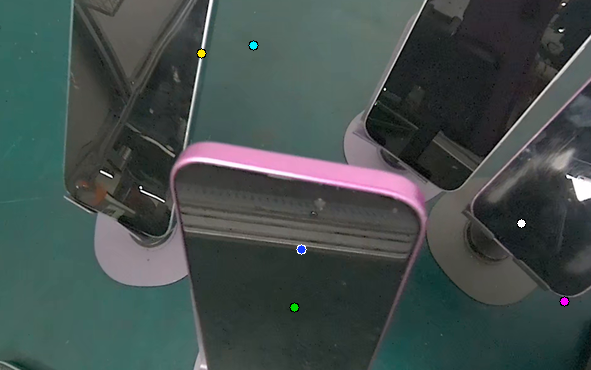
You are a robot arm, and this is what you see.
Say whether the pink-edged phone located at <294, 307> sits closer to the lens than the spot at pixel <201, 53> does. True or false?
true
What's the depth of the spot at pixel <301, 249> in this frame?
12.1 centimetres
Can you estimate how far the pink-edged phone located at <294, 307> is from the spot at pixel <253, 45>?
27.0 centimetres
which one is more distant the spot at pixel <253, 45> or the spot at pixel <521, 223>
the spot at pixel <253, 45>
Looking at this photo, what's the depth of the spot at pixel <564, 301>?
29.1 centimetres
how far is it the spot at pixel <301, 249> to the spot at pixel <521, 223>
16.4 centimetres
